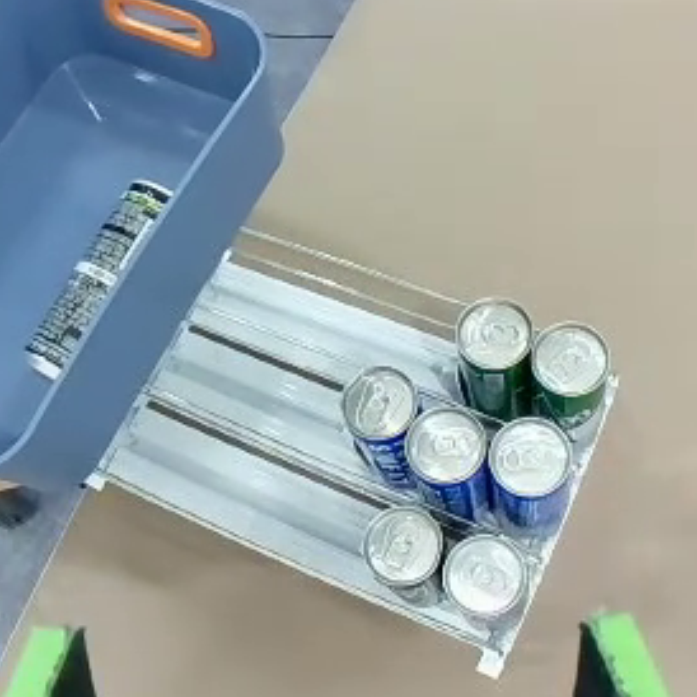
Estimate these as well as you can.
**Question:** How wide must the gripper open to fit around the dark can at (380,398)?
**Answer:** 4.1 centimeters

